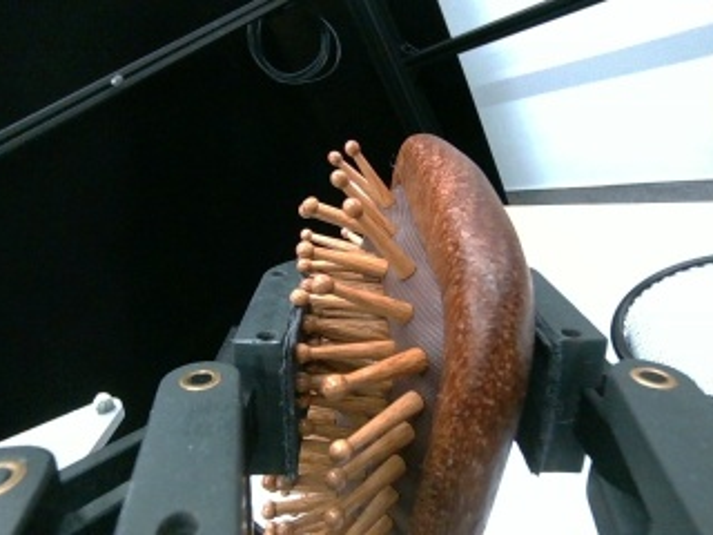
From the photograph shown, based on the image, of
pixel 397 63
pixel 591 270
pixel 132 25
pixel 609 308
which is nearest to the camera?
pixel 609 308

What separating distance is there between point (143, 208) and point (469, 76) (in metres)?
1.116

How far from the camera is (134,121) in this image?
116.3cm

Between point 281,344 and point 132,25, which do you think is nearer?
point 281,344

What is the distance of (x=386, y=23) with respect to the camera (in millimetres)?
1369

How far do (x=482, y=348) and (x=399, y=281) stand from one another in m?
0.027

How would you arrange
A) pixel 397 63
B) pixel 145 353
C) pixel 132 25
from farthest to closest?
pixel 397 63
pixel 145 353
pixel 132 25

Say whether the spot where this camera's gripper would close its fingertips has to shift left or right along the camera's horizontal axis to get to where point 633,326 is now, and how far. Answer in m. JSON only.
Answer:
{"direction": "right", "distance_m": 0.120}

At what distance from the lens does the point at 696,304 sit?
230 mm

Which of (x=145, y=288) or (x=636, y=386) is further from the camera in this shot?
(x=145, y=288)

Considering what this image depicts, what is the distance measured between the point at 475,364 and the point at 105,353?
4.329 ft

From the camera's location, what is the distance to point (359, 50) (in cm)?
144.8

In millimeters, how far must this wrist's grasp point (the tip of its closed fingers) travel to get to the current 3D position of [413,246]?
23

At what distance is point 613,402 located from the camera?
0.227ft

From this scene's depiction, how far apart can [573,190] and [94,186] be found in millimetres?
1438

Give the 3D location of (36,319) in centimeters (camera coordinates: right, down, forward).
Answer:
(-73.7, 12.1, 110.8)

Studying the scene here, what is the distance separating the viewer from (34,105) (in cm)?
102.9

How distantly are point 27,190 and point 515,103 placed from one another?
4.553 ft

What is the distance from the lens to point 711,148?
4.180ft

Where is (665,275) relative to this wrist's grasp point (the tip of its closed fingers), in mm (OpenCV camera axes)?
(139, -3, 117)

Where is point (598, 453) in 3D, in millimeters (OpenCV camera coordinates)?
(37, 28, 73)

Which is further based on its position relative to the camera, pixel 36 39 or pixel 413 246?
pixel 36 39

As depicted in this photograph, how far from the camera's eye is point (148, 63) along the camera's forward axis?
1111 millimetres

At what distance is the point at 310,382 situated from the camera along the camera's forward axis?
85 millimetres

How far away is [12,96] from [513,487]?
1.197 meters

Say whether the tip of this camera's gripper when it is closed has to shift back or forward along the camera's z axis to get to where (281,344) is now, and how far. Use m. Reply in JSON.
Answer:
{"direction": "back", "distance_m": 0.036}

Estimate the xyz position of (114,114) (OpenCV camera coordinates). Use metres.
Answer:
(-0.568, -0.360, 1.132)
